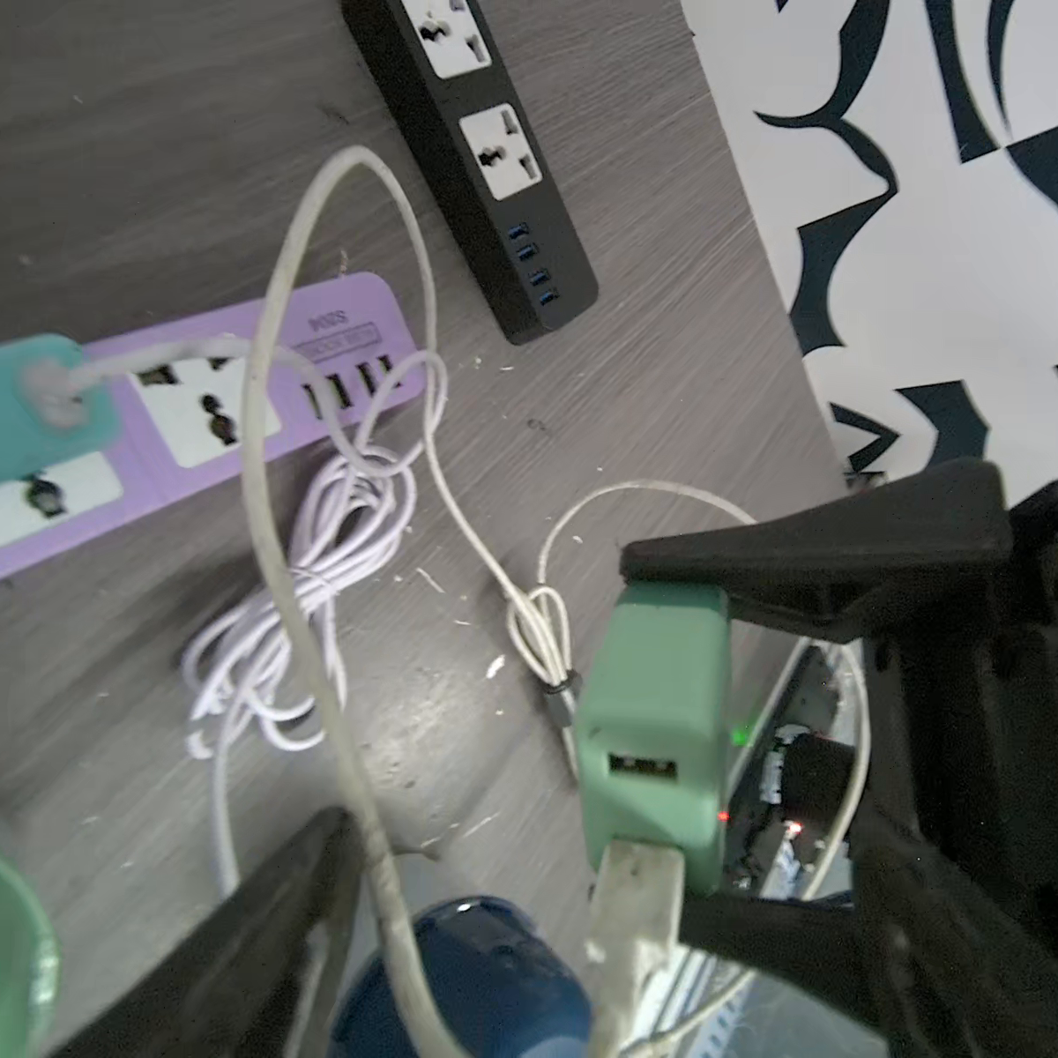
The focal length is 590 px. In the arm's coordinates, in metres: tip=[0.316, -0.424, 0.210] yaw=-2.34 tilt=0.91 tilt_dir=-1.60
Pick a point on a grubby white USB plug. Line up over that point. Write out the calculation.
Grubby white USB plug: pixel (633, 892)
Where the gripper would land: (592, 843)
Offset right in the picture: about 0.002 m
Offset up in the picture: about -0.005 m
Picture right, in the arm's axes = (cos(yaw), sin(yaw)) = (cos(-2.34), sin(-2.34)) = (-0.696, -0.718)
Picture up, in the arm's axes = (-sin(yaw), cos(yaw)) = (0.718, -0.696)
Move = offset right * picture right + offset up * picture up = 0.002 * (-0.696, -0.718) + (-0.005) * (0.718, -0.696) = (-0.005, 0.002) m
New position = tip + move = (0.316, -0.424) + (-0.005, 0.002) = (0.311, -0.422) m
Distance to move = sqrt((-0.005)^2 + 0.002^2) = 0.005 m
Lined up before the move (within 0.02 m)? 0.005 < 0.02, so yes
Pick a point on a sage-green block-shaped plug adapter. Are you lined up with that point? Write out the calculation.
Sage-green block-shaped plug adapter: pixel (644, 660)
Where the gripper would land: (592, 843)
Offset right in the picture: about 0.008 m
Offset up in the picture: about 0.027 m
Picture right, in the arm's axes = (cos(yaw), sin(yaw)) = (cos(-2.34), sin(-2.34)) = (-0.696, -0.718)
Picture up, in the arm's axes = (-sin(yaw), cos(yaw)) = (0.718, -0.696)
Move = offset right * picture right + offset up * picture up = 0.008 * (-0.696, -0.718) + 0.027 * (0.718, -0.696) = (0.014, -0.025) m
New position = tip + move = (0.316, -0.424) + (0.014, -0.025) = (0.330, -0.449) m
Distance to move = sqrt(0.014^2 + (-0.025)^2) = 0.029 m
Lined up (within 0.02 m)? 0.029 >= 0.02, so no
